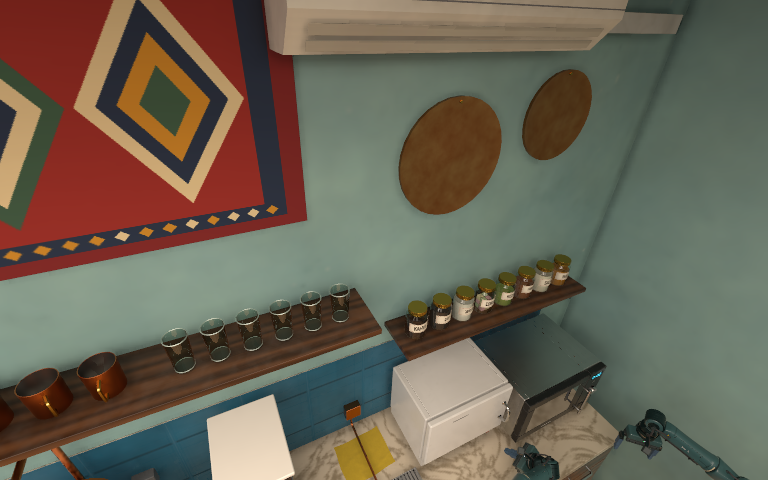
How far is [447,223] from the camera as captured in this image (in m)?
1.36

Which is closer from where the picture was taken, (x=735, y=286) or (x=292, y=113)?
(x=292, y=113)

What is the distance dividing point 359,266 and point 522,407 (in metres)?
0.97

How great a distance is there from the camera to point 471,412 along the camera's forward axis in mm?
1471

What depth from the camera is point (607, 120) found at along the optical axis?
1.48 meters

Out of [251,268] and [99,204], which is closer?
[99,204]

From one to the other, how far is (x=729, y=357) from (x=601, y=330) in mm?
551

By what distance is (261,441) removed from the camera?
1.13 m

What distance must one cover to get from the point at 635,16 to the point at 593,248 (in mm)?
1100

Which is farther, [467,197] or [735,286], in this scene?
[735,286]

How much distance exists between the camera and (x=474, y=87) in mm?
1116

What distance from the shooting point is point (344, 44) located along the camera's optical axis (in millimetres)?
741

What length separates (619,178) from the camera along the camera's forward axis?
1.73 metres

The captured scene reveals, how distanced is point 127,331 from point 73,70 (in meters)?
0.66

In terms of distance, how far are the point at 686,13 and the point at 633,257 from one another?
39.65 inches

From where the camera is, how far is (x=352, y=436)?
1680mm

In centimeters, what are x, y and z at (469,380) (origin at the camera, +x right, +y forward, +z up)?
(36.4, 155.6, -59.8)

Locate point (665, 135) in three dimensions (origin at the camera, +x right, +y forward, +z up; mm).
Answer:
(1168, 1518, 434)

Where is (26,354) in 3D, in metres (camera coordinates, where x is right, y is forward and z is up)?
(-0.892, 0.913, -0.286)

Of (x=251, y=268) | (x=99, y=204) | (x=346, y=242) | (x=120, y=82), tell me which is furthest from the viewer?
(x=346, y=242)

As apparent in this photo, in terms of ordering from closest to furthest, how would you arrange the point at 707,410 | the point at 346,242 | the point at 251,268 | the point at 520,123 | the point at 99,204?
the point at 99,204 < the point at 251,268 < the point at 346,242 < the point at 520,123 < the point at 707,410

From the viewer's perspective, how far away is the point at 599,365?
171.0cm

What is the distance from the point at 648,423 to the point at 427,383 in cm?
81.8
